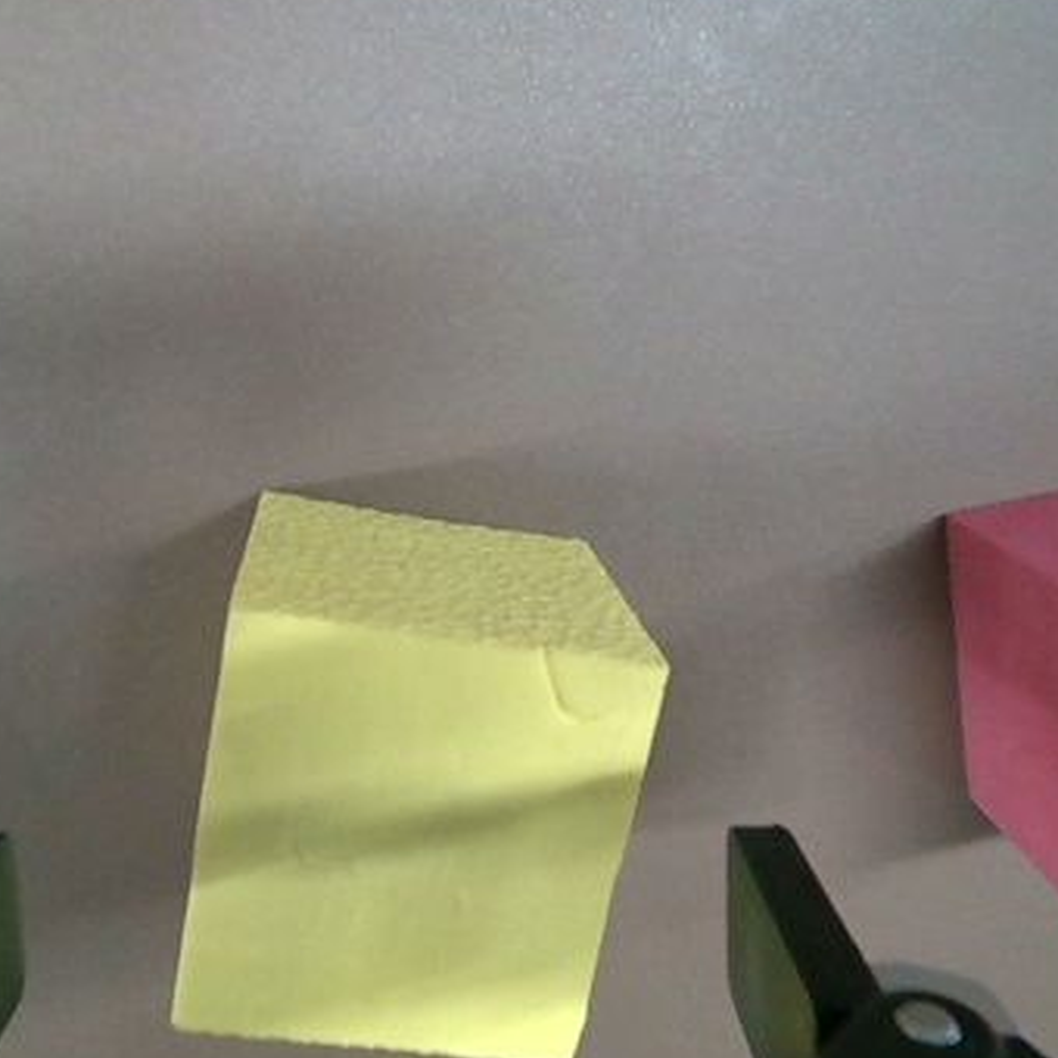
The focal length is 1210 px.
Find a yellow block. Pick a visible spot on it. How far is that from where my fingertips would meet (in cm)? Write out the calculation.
Where the fingertips would meet: pixel (376, 844), depth ≈ 16.4 cm
Yellow block: pixel (437, 704), depth ≈ 16.1 cm
Forward = object depth - fingertip depth = 16.1 - 16.4 = -0.3 cm
Right of the fingertips ≈ 0.8 cm
Down from the fingertips ≈ -2.0 cm
Distance = sqrt(forward^2 + right^2 + down^2) = sqrt((-0.3)^2 + 0.8^2 + (-2.0)^2) = 2.2 cm
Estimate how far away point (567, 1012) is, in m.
0.171
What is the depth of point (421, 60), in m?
0.199
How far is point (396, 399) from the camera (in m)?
0.210
